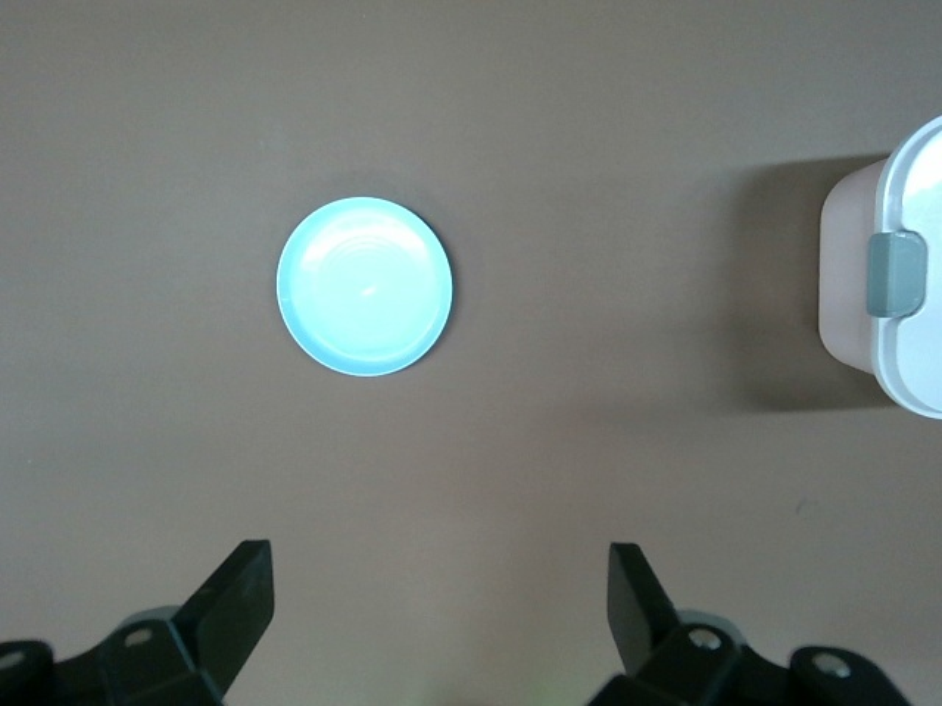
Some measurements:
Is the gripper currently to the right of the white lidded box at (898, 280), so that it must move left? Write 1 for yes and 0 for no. 0
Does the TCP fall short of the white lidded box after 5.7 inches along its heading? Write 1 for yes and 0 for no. 1
